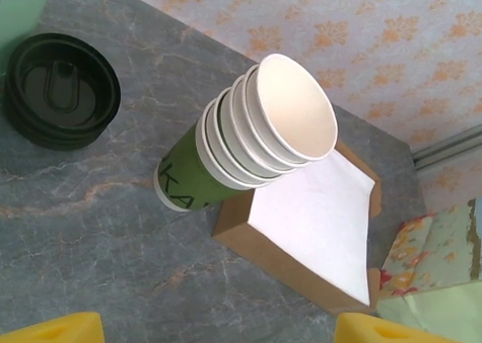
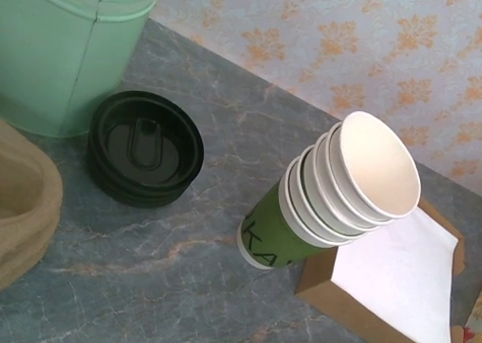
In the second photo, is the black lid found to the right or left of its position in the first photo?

Right

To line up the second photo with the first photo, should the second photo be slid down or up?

Up

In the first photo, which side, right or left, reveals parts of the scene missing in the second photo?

Right

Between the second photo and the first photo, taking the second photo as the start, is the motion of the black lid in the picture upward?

Yes

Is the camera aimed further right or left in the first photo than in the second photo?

Right

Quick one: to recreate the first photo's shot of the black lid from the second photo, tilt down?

Yes

